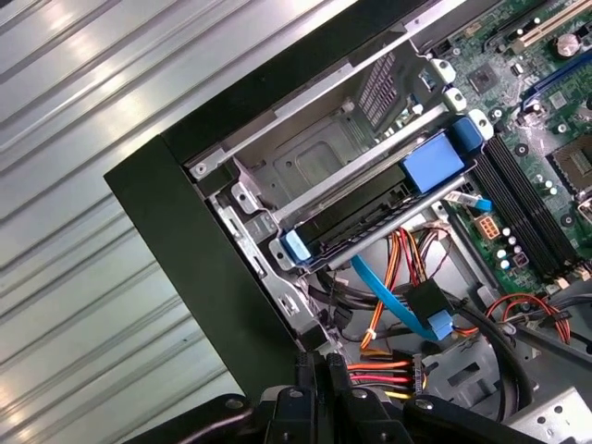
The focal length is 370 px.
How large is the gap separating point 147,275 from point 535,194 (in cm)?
36.8

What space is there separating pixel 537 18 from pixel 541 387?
12.00 inches

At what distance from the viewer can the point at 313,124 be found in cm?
34.5

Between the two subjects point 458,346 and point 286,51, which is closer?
point 286,51

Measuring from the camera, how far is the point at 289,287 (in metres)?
0.181

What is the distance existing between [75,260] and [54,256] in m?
0.022

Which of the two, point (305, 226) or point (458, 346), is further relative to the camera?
point (458, 346)

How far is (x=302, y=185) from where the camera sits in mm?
346

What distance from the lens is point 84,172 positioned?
0.362m

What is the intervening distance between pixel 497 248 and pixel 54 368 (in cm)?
44.2

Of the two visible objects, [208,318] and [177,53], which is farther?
[177,53]

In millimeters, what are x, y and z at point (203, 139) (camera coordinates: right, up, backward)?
(-45, 43, -177)

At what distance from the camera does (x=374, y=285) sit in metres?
0.234

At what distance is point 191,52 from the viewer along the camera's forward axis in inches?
13.98

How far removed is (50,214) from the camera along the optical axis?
1.191 ft

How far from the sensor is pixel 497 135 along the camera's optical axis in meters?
0.319

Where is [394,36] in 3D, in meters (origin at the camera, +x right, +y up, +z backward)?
(0.049, 0.094, -0.179)
